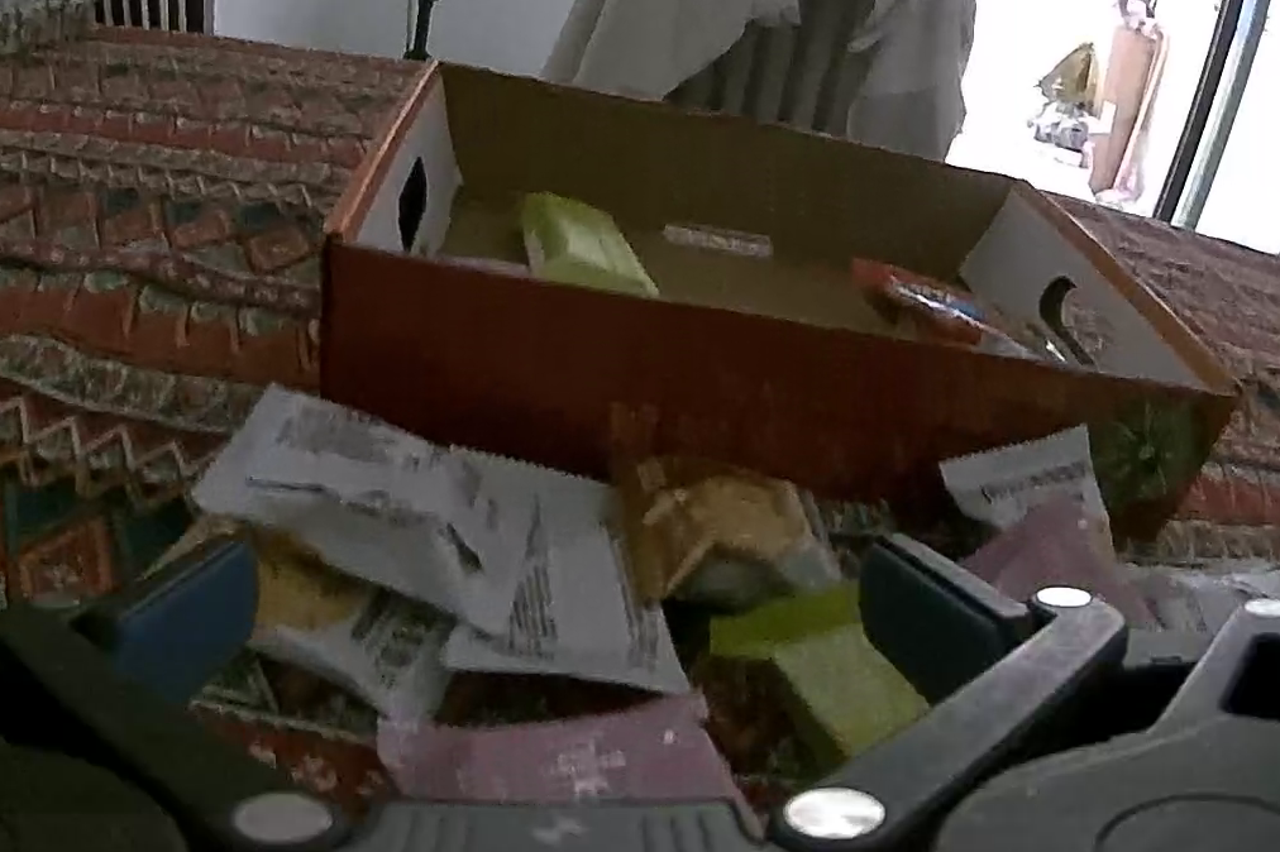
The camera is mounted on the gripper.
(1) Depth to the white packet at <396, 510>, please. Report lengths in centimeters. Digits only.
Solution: 22.2
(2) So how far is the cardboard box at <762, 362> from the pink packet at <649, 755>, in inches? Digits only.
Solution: 5.1
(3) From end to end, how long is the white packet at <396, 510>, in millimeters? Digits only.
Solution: 81
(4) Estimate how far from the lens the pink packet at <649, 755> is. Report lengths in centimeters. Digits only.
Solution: 18.0
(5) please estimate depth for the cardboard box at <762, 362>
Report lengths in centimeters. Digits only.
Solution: 27.6
